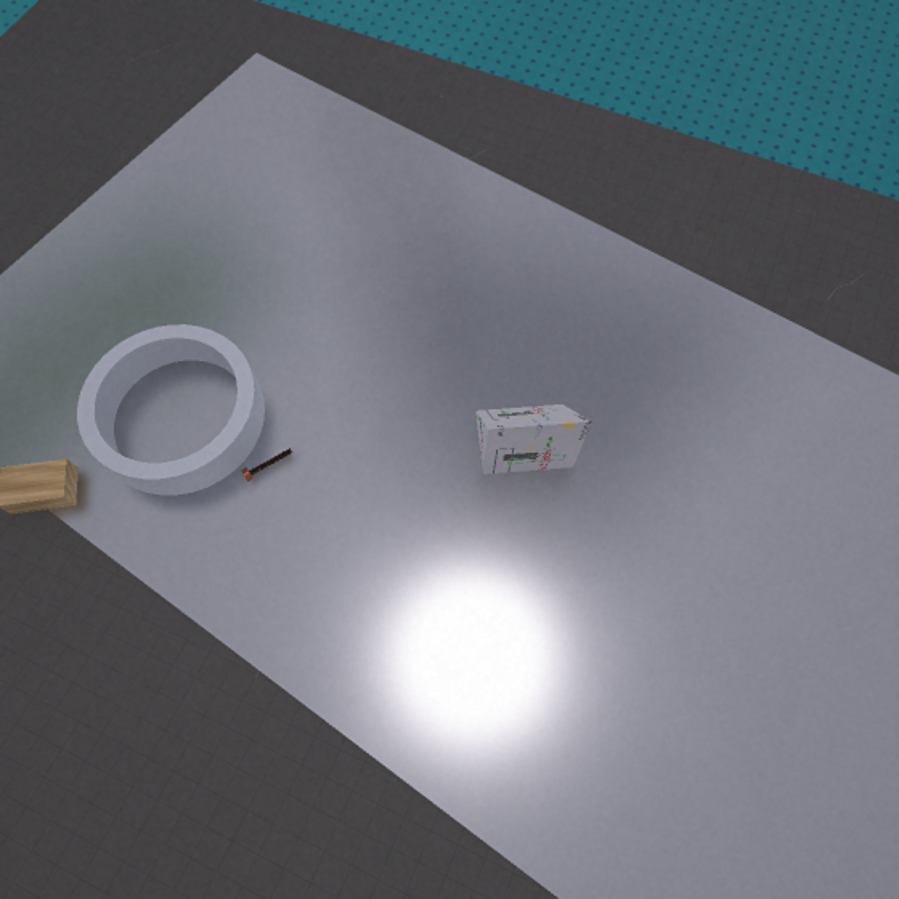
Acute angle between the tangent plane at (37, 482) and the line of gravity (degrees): 90
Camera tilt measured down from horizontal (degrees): 66
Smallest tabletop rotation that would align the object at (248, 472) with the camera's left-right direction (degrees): 32
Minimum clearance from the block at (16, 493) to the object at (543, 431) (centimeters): 22.0
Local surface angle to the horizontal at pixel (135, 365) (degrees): 90
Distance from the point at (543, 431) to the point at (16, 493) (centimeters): 27.5
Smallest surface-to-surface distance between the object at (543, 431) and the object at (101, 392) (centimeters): 12.1
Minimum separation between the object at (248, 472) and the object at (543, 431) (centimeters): 10.3
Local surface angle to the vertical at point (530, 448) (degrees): 0
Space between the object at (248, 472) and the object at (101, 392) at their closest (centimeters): 0.5
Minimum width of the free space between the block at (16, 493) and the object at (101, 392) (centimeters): 1.4
